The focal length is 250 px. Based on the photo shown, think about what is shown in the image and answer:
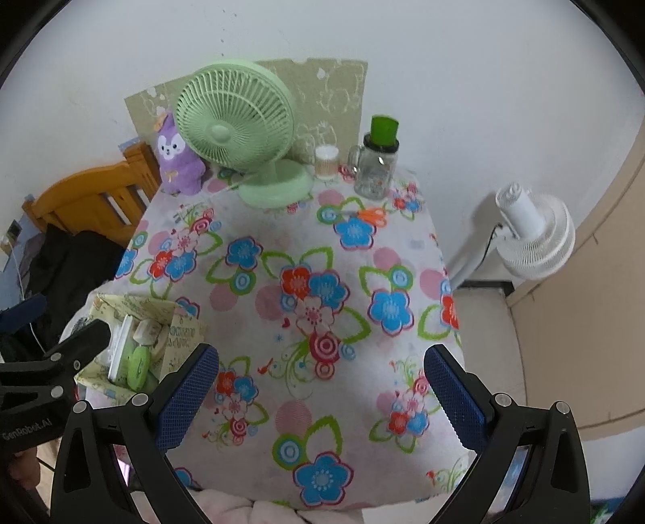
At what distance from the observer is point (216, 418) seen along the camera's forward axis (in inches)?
12.12

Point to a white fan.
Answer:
(536, 238)

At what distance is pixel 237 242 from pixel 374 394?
14.66 inches

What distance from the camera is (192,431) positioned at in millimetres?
293

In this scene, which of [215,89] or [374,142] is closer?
[215,89]

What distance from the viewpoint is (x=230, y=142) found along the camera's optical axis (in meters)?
0.33

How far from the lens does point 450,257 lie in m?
0.96

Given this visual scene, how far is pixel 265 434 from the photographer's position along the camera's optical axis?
11.85 inches

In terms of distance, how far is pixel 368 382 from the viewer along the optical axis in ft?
1.13

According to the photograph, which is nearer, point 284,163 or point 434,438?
point 434,438

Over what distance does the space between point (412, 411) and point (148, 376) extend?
406mm

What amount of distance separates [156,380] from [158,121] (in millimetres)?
583

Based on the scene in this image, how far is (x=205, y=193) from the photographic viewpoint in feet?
1.81

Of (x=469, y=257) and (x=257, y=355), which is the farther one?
(x=469, y=257)

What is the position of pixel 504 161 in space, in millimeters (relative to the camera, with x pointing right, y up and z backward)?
(552, 344, -531)

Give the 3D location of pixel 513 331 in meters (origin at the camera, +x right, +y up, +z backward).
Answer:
(1.134, -0.326, -1.105)

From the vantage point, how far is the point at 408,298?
414 mm

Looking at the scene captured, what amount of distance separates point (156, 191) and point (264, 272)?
0.49m
